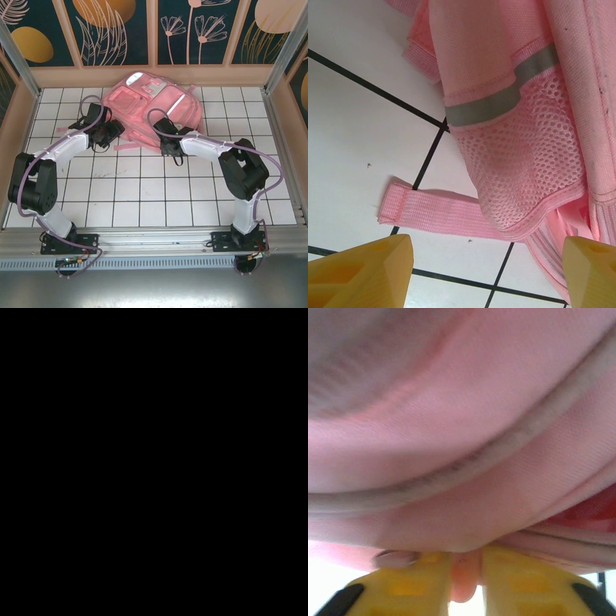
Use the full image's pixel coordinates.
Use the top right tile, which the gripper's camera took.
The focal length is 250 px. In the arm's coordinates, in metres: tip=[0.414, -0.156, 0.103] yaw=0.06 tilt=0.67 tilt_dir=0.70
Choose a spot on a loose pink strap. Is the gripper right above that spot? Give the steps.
Loose pink strap: pixel (441, 212)
Going straight down, the gripper lands at: (413, 196)
Offset right in the image ≈ 0.019 m
Offset up in the image ≈ -0.015 m
Image right, in the arm's axes = (cos(yaw), sin(yaw)) = (cos(0.06), sin(0.06)) = (0.998, 0.060)
Image up, in the arm's axes = (-sin(yaw), cos(yaw)) = (-0.060, 0.998)
Move = offset right * image right + offset up * image up = 0.019 * (0.998, 0.060) + (-0.015) * (-0.060, 0.998) = (0.020, -0.014) m
Goal = tip + move = (0.414, -0.156) + (0.020, -0.014) = (0.434, -0.170) m
Distance to move = sqrt(0.020^2 + (-0.014)^2) = 0.024 m
Lined up (within 0.02 m)? 0.024 >= 0.02, so no
